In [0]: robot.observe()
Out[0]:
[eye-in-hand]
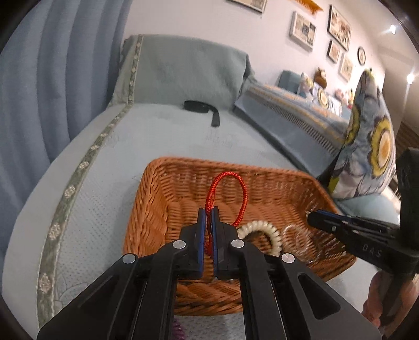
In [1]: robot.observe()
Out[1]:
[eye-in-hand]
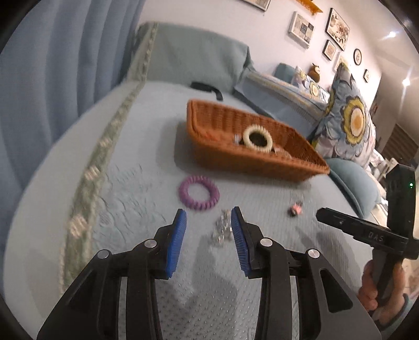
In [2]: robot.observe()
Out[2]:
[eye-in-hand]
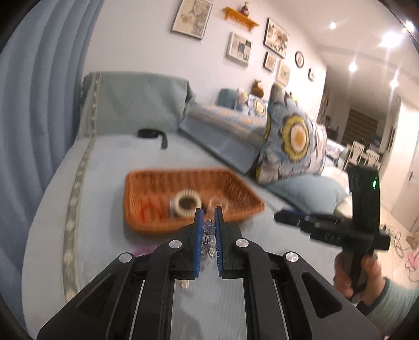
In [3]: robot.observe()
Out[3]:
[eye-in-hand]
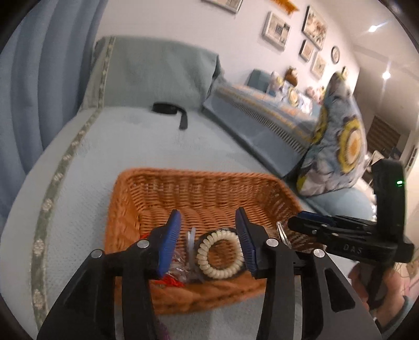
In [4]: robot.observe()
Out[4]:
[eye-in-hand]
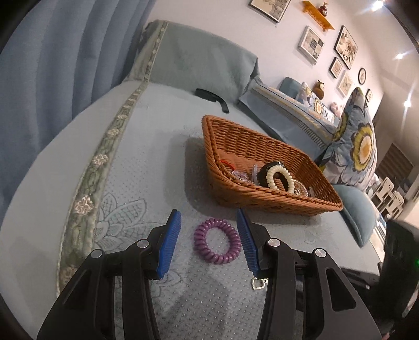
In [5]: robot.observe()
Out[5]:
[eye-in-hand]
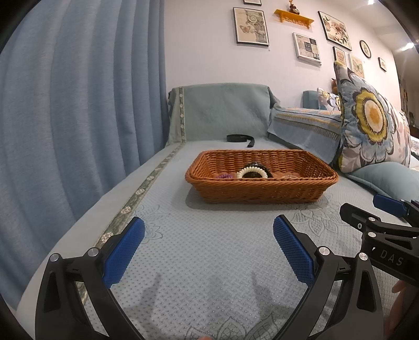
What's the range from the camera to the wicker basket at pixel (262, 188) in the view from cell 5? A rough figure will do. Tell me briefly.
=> That's 0.25 meters.
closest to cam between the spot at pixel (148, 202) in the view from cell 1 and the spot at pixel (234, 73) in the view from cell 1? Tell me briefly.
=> The spot at pixel (148, 202) in the view from cell 1 sits closer.
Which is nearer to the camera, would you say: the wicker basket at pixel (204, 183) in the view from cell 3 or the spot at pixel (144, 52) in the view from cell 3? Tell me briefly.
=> The wicker basket at pixel (204, 183) in the view from cell 3 is closer.
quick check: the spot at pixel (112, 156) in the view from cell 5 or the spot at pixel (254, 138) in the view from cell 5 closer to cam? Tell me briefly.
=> The spot at pixel (112, 156) in the view from cell 5 is in front.
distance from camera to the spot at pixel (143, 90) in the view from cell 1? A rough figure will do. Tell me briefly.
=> About 0.59 meters.
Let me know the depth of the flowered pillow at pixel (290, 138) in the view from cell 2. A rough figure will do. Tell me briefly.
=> Roughly 0.52 meters from the viewpoint.
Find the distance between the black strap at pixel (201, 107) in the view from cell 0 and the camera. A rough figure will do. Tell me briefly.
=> Roughly 0.80 meters.
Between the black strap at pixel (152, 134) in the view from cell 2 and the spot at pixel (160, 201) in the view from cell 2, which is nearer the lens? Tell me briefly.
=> The spot at pixel (160, 201) in the view from cell 2 sits closer.
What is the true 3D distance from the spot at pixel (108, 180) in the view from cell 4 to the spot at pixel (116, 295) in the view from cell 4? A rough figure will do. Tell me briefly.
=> I get 0.14 meters.
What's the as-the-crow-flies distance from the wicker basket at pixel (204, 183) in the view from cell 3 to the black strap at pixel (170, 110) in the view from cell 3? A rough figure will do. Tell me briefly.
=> My estimate is 0.65 meters.
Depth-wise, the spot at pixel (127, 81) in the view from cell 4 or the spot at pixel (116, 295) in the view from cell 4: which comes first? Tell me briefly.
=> It's the spot at pixel (116, 295) in the view from cell 4.
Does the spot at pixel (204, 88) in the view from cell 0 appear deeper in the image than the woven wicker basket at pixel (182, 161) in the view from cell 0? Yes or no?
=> Yes.
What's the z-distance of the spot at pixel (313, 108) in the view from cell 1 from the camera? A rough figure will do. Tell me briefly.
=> Close to 0.53 meters.
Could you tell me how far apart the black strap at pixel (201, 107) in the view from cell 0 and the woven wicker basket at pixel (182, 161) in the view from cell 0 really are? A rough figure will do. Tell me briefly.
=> Roughly 0.66 meters in a straight line.
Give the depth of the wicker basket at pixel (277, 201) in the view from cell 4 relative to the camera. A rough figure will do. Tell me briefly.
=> 0.17 meters.
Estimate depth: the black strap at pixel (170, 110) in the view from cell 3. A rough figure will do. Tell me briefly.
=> 0.78 meters.
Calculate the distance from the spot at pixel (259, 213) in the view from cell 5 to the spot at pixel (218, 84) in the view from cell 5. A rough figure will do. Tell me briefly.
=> I get 1.13 meters.
